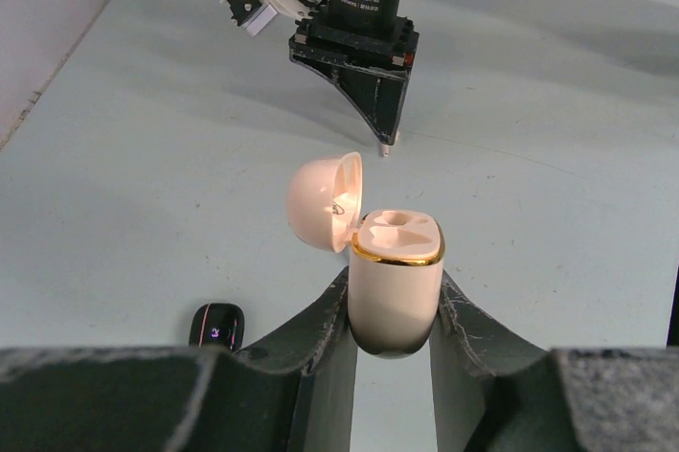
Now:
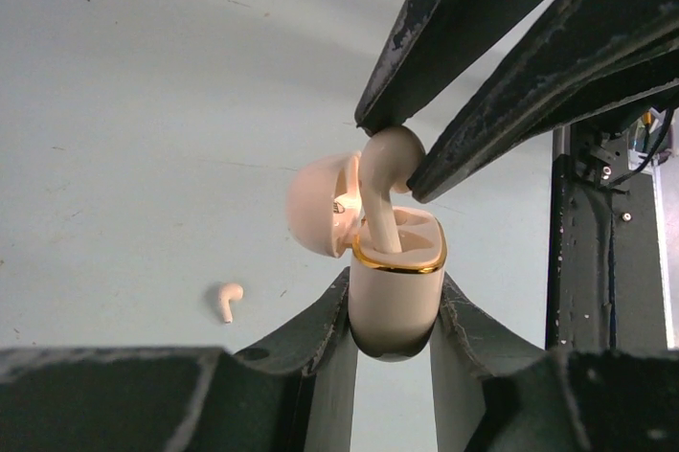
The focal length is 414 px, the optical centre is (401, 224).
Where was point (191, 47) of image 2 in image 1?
hidden
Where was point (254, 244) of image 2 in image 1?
[378, 199]
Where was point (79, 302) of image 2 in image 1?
[245, 238]
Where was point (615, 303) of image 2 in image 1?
out of view
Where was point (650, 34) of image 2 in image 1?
moved
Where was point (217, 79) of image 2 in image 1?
hidden
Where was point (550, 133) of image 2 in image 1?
out of view
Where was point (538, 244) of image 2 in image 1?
[673, 214]
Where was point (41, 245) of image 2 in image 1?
[221, 192]
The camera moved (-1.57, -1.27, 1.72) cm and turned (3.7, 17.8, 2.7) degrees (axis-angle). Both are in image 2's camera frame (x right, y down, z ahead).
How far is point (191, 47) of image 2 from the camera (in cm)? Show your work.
Same point in image 1: hidden, so can't triangulate
Depth ≈ 42.6 cm
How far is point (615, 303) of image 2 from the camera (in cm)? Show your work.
Same point in image 1: out of view, so can't triangulate
Depth ≈ 41.0 cm
